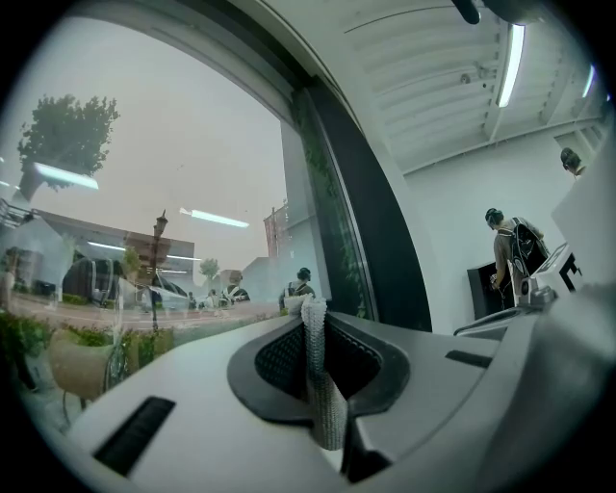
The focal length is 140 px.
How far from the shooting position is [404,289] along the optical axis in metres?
0.29

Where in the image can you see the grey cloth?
(317,376)

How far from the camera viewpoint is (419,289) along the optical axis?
268 mm

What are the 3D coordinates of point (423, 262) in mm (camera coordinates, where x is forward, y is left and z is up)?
(990, -906, -150)

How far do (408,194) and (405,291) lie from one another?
49.47 inches

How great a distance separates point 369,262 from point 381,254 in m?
0.04

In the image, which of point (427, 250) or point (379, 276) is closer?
point (379, 276)

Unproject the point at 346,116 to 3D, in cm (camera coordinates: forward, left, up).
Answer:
(46.1, -14.4, 50.5)

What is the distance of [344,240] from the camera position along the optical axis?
398 mm

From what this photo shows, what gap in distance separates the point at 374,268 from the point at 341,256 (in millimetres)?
97

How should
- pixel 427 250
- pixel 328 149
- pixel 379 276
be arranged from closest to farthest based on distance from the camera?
pixel 379 276 < pixel 328 149 < pixel 427 250

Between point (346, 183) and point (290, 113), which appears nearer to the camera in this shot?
point (346, 183)

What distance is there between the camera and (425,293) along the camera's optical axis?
0.26 metres

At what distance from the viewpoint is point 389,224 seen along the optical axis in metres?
0.33

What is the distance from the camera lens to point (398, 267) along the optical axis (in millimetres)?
303

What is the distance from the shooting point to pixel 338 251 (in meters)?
0.40

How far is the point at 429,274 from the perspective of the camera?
0.95 metres

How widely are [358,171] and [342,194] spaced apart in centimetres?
8.8
